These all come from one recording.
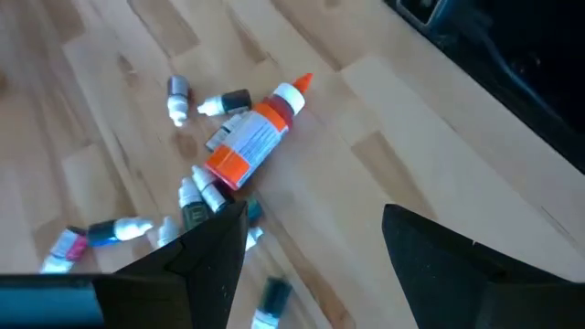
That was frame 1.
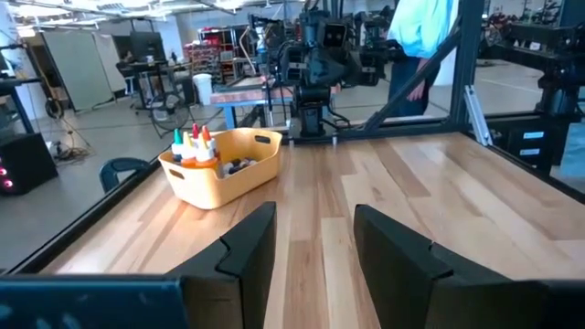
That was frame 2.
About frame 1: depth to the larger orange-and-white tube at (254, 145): 232 mm
